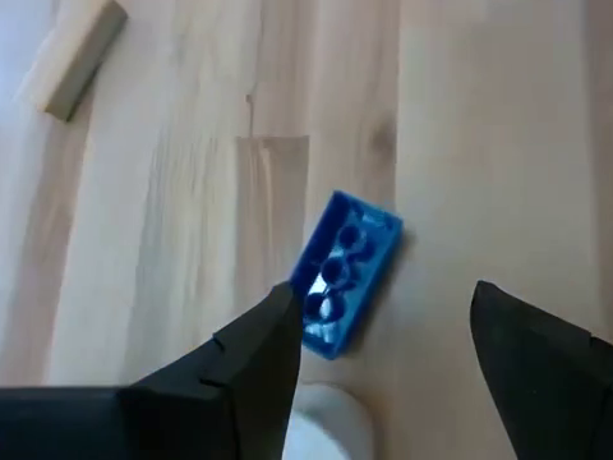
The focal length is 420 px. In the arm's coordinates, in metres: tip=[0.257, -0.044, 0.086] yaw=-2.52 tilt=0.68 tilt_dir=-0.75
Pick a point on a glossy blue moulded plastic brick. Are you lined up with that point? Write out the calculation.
Glossy blue moulded plastic brick: pixel (344, 272)
Going straight down, the gripper lands at: (399, 331)
Error right in the picture ~ -0.021 m
Error up in the picture ~ 0.022 m
Picture right, in the arm's axes = (cos(yaw), sin(yaw)) = (cos(-2.52), sin(-2.52)) = (-0.813, -0.582)
Picture up, in the arm's axes = (-sin(yaw), cos(yaw)) = (0.582, -0.813)
Move = error right * picture right + error up * picture up = -0.021 * (-0.813, -0.582) + 0.022 * (0.582, -0.813) = (0.030, -0.006) m
New position = tip + move = (0.257, -0.044) + (0.030, -0.006) = (0.287, -0.050) m
Distance to move = sqrt(0.030**2 + (-0.006)**2) = 0.031 m
Lined up (within 0.02 m)? 0.031 >= 0.02, so no
